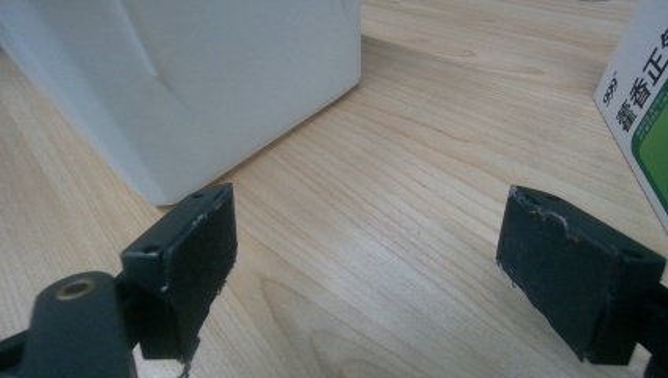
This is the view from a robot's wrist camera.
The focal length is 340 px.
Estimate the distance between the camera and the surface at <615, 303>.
6.3cm
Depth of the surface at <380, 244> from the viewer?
14.8cm
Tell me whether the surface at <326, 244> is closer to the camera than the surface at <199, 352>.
nope
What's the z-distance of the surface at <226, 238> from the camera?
9.0cm
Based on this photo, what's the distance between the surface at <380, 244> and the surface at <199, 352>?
8.1cm
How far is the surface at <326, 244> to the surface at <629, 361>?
10.4cm
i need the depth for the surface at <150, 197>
16.2cm
